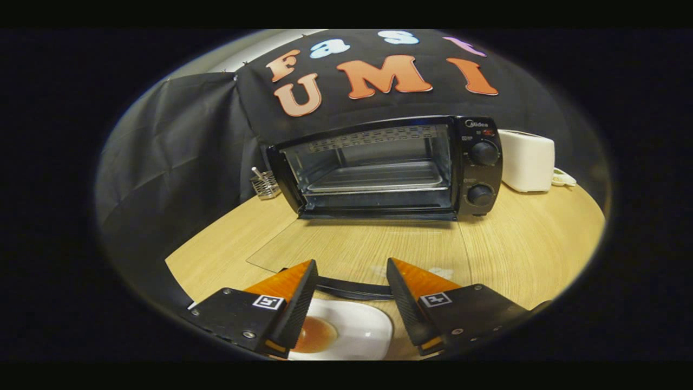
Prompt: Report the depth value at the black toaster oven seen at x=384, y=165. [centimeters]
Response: 38.7 cm

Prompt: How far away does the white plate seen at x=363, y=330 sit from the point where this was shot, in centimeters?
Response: 12.4 cm

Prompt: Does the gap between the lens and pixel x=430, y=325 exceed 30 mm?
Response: yes

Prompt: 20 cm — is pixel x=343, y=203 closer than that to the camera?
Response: no

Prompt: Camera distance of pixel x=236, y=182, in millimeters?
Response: 1037 mm

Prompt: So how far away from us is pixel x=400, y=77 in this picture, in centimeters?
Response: 56.3 cm

